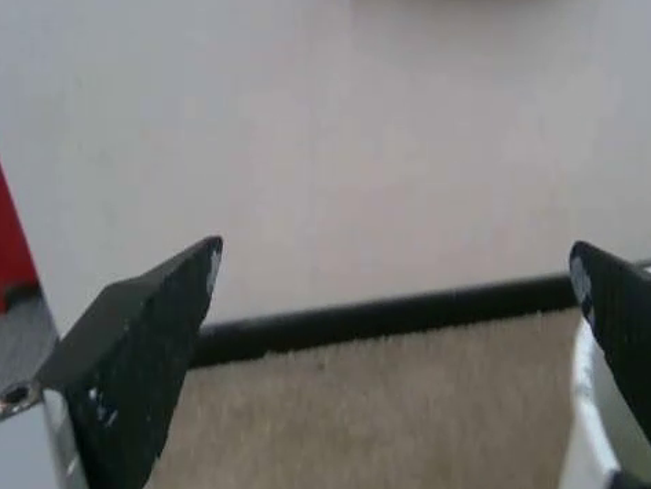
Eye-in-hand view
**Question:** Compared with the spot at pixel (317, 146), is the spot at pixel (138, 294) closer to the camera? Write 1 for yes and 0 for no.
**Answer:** 1

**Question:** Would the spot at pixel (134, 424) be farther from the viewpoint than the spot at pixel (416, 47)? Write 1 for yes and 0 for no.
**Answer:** 0

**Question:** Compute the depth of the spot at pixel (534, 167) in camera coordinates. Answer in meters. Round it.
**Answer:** 0.59

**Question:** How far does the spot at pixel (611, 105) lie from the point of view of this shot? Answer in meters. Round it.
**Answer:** 0.56

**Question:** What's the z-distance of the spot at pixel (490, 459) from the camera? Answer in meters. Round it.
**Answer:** 0.53

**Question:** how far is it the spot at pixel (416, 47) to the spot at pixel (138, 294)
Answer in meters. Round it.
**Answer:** 0.47

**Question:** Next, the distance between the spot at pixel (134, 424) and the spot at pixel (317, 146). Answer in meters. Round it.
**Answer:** 0.47

